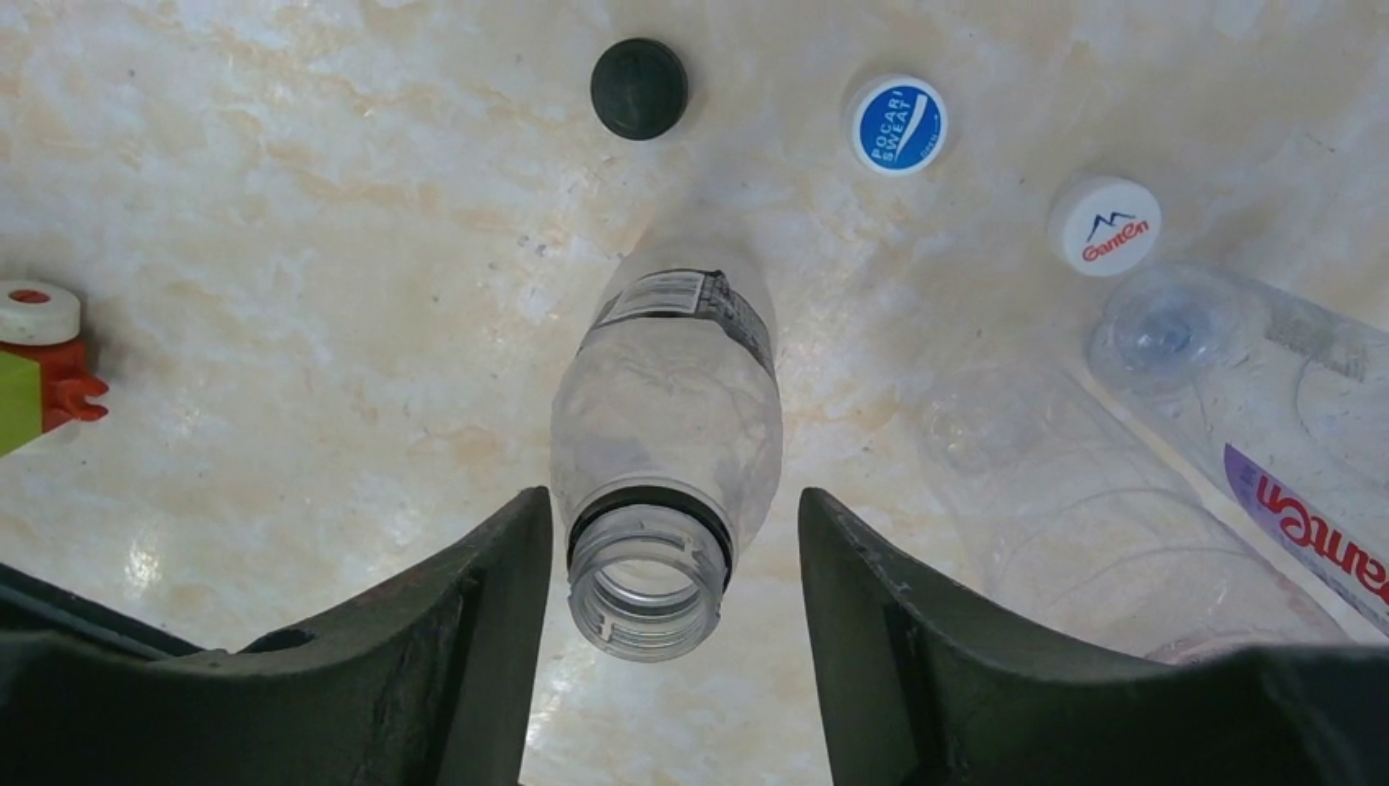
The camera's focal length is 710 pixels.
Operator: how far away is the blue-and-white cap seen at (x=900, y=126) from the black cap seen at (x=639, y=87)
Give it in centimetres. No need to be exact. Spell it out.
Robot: eight centimetres
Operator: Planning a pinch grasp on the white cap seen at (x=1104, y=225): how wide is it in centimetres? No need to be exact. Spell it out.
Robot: three centimetres
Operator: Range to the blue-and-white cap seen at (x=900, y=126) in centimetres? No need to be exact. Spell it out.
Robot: twenty-two centimetres
